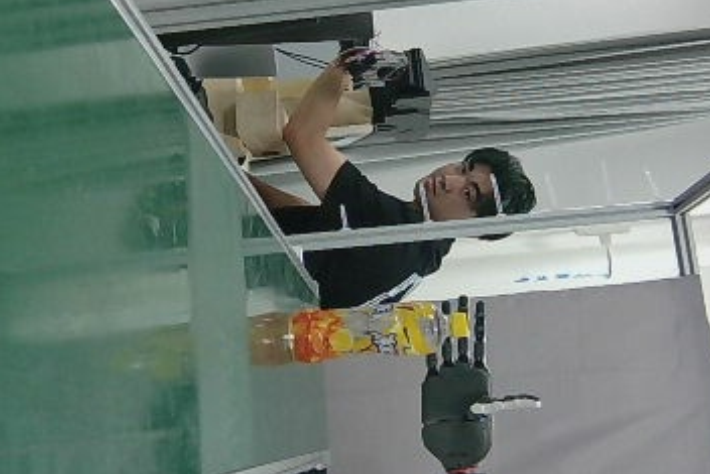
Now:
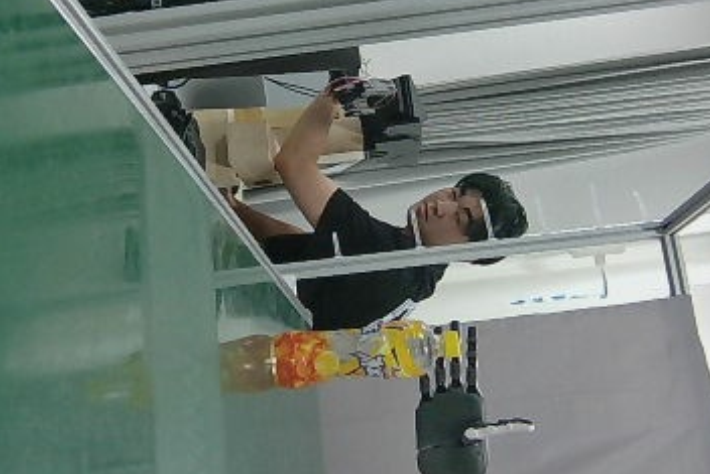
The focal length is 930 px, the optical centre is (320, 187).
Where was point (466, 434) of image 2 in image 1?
[472, 409]
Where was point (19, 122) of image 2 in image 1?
[42, 70]
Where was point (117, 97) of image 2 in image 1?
[140, 60]
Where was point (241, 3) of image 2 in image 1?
out of view
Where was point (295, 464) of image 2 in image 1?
[302, 435]
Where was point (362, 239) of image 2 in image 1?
[369, 212]
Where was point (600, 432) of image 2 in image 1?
[605, 410]
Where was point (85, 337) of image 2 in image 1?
[105, 298]
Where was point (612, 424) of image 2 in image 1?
[617, 402]
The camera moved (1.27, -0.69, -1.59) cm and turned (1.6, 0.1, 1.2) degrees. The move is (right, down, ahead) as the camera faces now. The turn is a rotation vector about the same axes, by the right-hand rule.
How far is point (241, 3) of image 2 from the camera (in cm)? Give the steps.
Match in image 1: out of view, so can't triangulate
Depth ≈ 77.5 cm
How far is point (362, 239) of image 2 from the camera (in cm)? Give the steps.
Match in image 1: (369, 212)
Lens distortion: small
Corrected for the turn = (369, 212) rotated by (-1.6, -0.1, -1.2) degrees = (368, 237)
Shift in x = 368 − 362 = 6 px, too small to triangulate
Depth ≈ 206.7 cm
